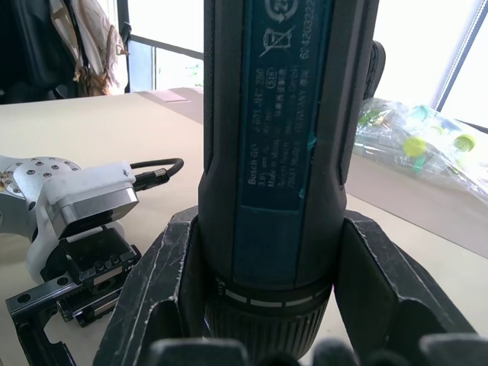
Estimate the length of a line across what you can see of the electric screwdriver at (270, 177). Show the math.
True size: about 3.2 cm
Edge pixels: (203, 176), (345, 180)
Apparent size = sqrt((345 - 203)^2 + (180 - 176)^2) = 142 px
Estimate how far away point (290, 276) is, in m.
0.072
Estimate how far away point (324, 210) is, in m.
0.067
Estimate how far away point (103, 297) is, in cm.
19.5
